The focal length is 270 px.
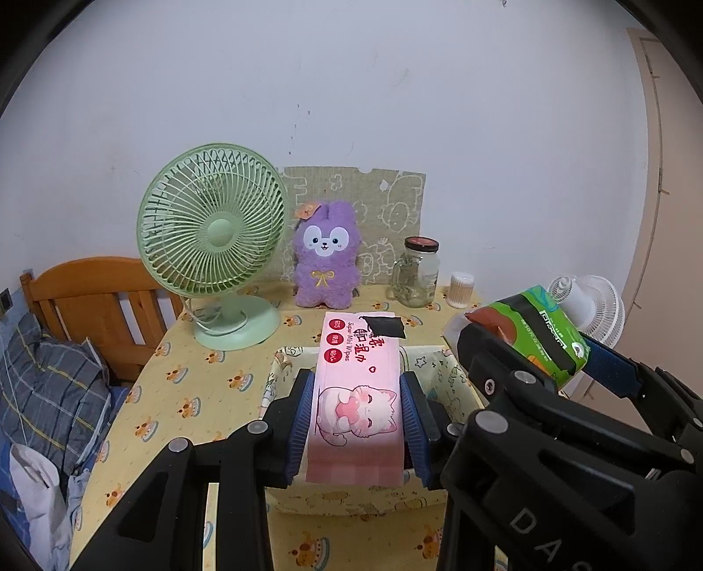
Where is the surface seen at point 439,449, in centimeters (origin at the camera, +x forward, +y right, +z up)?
(6.7, 2.4, -4.1)

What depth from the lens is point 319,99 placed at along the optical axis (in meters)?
0.442

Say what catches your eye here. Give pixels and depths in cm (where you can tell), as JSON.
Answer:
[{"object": "cotton-swab tub", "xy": [462, 289], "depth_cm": 56.7}, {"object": "green desk fan", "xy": [215, 236], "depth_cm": 29.2}, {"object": "purple plush bunny", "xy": [325, 258], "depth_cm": 52.0}, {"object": "glass jar", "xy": [415, 272]}, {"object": "fabric storage box", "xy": [352, 501], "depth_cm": 17.6}, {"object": "wooden chair", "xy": [101, 302]}]

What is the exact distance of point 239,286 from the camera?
0.384 m

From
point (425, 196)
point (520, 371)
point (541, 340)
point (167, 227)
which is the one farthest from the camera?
point (425, 196)

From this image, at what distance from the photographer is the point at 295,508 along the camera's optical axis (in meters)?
0.178

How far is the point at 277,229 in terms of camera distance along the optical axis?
373mm

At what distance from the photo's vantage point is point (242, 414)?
1.021 feet

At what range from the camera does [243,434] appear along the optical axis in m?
0.068

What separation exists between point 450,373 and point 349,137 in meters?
0.499

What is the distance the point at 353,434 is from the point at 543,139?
838 millimetres

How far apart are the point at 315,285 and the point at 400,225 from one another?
0.808ft

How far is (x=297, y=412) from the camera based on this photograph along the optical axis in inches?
3.44

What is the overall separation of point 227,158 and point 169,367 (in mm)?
335

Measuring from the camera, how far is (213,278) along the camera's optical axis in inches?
12.92

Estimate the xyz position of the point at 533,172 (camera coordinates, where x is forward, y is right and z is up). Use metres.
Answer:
(0.554, 0.489, 0.368)

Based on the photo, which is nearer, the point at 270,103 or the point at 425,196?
the point at 270,103

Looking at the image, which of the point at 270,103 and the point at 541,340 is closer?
the point at 541,340
